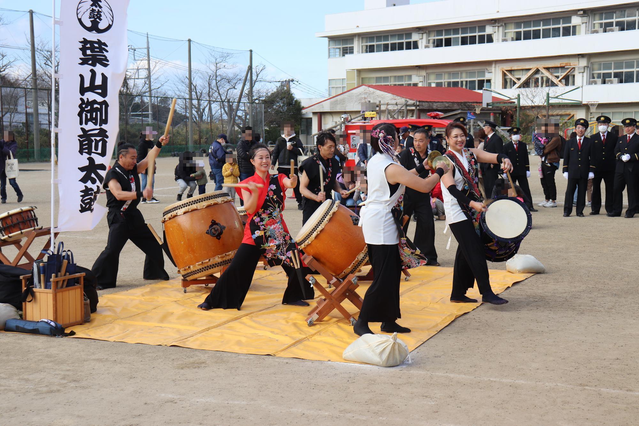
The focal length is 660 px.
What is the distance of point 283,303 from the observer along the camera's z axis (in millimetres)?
6320

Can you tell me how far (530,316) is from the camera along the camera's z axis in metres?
5.69

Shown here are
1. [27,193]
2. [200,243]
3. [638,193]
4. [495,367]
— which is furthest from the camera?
[27,193]

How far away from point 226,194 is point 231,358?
7.49ft

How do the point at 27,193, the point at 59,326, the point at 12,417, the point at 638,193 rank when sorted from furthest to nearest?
the point at 27,193 > the point at 638,193 > the point at 59,326 > the point at 12,417

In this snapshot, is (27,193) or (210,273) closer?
(210,273)

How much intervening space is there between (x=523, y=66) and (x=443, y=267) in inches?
1712

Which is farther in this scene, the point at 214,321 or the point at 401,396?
the point at 214,321

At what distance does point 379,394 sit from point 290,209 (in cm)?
1053

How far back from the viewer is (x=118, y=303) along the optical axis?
20.9 feet

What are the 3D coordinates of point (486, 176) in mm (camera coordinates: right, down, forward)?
(3320, -717, 13000)

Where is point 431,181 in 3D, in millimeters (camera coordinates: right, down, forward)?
(835, -237, 4898)

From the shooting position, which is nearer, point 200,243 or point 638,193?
point 200,243

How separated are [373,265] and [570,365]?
5.28ft

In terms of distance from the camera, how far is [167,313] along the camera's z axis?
5973mm

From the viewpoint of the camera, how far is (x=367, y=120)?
79.7 feet

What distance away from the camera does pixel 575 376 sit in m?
4.16

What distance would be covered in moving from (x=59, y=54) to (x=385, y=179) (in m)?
2.87

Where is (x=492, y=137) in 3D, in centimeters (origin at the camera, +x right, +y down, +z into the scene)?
(328, -144, 1241)

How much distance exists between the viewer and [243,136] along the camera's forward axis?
11.5 m

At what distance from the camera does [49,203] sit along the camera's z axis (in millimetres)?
14992

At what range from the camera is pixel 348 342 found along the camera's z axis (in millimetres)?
5035

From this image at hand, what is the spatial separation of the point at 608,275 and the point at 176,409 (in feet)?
17.8
